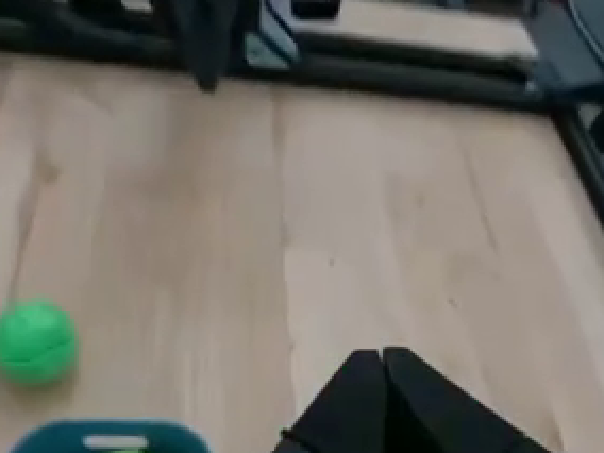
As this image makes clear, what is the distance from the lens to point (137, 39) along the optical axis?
0.648 metres

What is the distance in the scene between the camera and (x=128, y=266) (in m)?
0.494

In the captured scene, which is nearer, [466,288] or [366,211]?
[466,288]

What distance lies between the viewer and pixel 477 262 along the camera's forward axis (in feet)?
1.843

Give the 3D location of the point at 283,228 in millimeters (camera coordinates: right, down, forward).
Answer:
(-14, 2, 548)

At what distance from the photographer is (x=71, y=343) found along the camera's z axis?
41.4 centimetres

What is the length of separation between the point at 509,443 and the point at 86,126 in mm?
562

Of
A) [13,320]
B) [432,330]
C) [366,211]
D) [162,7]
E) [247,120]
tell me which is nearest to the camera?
[13,320]

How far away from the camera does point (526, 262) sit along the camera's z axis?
572 millimetres

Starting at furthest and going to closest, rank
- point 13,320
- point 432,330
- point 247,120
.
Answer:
point 247,120, point 432,330, point 13,320

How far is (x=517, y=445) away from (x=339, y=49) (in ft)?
2.192

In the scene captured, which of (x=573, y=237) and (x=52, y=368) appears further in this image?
(x=573, y=237)

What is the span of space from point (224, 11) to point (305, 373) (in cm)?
24.1

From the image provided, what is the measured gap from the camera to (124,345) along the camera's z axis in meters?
0.451

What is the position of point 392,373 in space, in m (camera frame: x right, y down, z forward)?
(0.012, 0.020, 0.092)

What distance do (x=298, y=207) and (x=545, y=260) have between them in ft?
0.701

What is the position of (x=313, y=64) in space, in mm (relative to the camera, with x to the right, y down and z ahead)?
(12, -156, 677)

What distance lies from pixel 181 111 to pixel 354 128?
159mm

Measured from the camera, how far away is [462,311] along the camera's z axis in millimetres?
524

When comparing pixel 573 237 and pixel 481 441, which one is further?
pixel 573 237

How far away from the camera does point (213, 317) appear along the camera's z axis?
0.479 m

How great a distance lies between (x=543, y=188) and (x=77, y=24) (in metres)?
0.455

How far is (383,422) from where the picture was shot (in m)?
0.077
